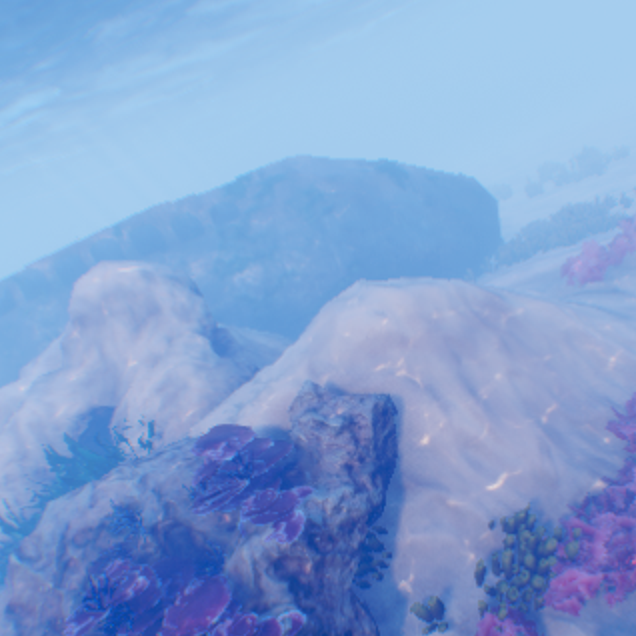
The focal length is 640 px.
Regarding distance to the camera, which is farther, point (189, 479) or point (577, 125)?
point (577, 125)

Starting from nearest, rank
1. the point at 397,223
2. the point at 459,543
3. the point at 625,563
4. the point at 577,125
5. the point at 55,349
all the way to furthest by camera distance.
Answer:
the point at 625,563 < the point at 459,543 < the point at 55,349 < the point at 397,223 < the point at 577,125

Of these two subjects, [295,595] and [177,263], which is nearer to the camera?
[295,595]

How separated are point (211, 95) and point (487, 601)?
53.3m

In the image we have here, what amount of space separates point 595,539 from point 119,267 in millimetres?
12379

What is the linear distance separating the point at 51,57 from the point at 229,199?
9730mm

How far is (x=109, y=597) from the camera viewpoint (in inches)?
317

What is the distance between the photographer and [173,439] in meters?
12.8

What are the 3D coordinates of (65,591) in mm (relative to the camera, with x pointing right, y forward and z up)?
(-3777, 9511, -4140)

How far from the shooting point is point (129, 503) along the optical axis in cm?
1024

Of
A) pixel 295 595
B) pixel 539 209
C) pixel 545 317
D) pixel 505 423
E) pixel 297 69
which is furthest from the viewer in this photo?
pixel 297 69

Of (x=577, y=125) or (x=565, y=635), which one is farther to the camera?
(x=577, y=125)

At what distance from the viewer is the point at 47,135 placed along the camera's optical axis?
4295 cm

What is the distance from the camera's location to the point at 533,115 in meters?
80.0

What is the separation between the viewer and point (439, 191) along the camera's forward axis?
2275 centimetres

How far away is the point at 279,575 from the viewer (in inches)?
310

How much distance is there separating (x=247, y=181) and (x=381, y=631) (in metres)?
16.7

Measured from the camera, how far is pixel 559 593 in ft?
26.2

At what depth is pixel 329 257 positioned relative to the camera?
68.8ft

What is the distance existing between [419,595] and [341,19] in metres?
43.8

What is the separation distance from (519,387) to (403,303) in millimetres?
2476

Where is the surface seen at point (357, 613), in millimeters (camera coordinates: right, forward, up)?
(508, 7919, -3913)

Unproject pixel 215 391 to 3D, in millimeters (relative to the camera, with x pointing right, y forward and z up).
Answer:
(-2041, 13279, -1578)
